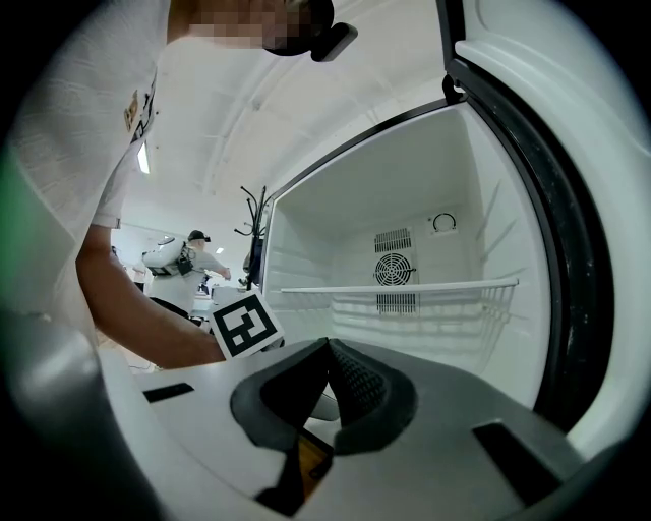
- How far is pixel (396, 299) from where the picture was taken? Measure in inches. A rough figure will do. Digits only.
= 13
- Looking at this photo, what's the depth of pixel (436, 322)? Measure in inches. A rough figure will do. Digits only.
= 10
- What is the depth value of pixel (237, 311)? Measure in inches. A rough figure will do. Digits only.
= 6
- What distance separates pixel (307, 236) from the camera? Measure in inches. A rough figure will do. Digits only.
= 16
- what is distance of pixel (392, 305) to the camera
Measure in inches. A rough figure will do. Digits only.
= 13
- Pixel (354, 309) vs pixel (251, 282), which is nearer the lens?
= pixel (354, 309)
